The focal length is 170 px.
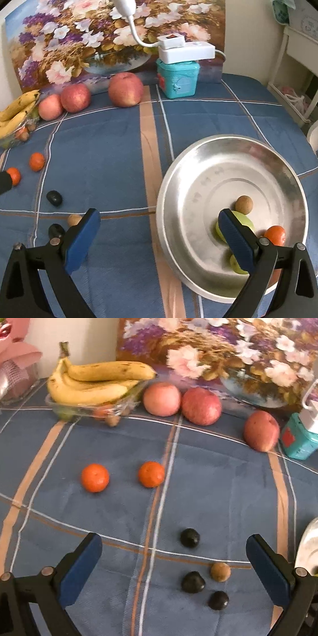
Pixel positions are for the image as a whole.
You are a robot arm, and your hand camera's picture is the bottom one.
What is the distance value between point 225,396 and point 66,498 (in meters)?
0.358

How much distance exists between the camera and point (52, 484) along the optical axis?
0.233 metres

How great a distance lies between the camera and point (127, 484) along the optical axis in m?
0.245

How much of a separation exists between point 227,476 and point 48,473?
11.46 inches

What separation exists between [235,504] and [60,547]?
0.256 meters

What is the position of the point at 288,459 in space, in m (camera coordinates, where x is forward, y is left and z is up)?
(0.302, -0.281, 0.041)

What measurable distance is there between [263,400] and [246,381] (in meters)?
0.059

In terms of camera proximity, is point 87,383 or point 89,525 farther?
point 87,383

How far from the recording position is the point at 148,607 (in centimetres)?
16.3

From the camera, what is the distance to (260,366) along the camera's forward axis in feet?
0.828

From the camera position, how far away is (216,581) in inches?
7.24

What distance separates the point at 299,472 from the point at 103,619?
44.0cm

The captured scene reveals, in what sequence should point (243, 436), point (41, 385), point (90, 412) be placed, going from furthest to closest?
1. point (41, 385)
2. point (243, 436)
3. point (90, 412)

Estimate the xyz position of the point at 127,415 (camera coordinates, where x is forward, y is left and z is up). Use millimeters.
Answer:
(318, 62, 119)

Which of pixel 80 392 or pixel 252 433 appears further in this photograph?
pixel 252 433

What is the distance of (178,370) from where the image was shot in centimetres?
30.6

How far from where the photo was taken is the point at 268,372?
0.255 metres

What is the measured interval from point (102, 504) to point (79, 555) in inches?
6.07

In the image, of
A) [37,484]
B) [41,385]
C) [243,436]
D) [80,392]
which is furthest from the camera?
[41,385]

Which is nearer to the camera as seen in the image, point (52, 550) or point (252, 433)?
point (52, 550)

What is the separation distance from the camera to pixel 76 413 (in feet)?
0.913

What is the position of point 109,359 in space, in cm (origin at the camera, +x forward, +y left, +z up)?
(36.0, 13.4, 30.1)

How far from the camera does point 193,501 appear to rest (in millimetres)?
240
